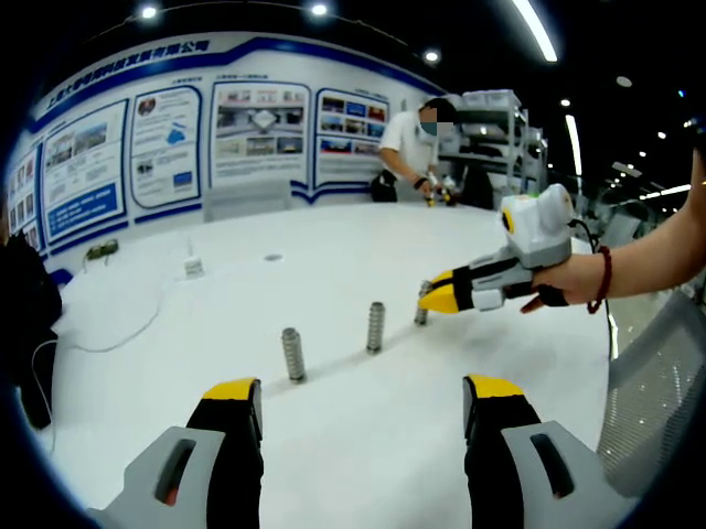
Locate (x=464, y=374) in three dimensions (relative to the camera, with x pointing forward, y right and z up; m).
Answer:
(0.203, 0.108, -0.105)

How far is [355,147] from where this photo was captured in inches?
91.97

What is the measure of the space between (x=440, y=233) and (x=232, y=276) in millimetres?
633

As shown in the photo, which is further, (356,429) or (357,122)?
(357,122)

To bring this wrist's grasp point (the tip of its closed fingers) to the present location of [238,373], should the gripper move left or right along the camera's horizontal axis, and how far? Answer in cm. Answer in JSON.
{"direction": "left", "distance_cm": 12.1}

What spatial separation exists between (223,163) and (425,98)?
2805 millimetres

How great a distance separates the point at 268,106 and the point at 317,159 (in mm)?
753

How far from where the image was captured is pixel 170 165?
1343mm

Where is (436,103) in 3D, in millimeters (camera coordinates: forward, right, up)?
(1165, 503, 1079)

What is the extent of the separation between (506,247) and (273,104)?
2.274m

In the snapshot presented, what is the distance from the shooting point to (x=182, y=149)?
1354 mm

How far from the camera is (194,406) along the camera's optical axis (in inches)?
5.70

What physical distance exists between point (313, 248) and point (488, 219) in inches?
41.42

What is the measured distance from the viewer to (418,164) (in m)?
1.435

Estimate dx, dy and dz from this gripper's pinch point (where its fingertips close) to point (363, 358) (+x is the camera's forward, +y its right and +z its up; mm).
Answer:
(112, 2, -32)

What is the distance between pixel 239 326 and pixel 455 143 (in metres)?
2.726

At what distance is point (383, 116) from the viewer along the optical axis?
7.755 feet

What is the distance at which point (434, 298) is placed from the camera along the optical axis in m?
0.243

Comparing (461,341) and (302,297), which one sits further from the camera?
(302,297)

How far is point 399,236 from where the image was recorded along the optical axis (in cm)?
66.6

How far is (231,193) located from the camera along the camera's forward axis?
0.915m

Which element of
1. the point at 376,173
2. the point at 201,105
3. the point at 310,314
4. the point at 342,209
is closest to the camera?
the point at 310,314

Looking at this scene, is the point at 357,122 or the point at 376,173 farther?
the point at 376,173

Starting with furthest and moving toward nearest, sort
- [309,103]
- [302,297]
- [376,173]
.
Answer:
[376,173] → [309,103] → [302,297]

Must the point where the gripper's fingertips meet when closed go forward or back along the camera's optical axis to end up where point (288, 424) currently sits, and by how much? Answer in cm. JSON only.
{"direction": "forward", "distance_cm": 3.5}

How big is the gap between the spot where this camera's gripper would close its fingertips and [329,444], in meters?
0.078

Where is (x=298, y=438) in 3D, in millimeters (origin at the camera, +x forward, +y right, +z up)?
(140, -45, -127)
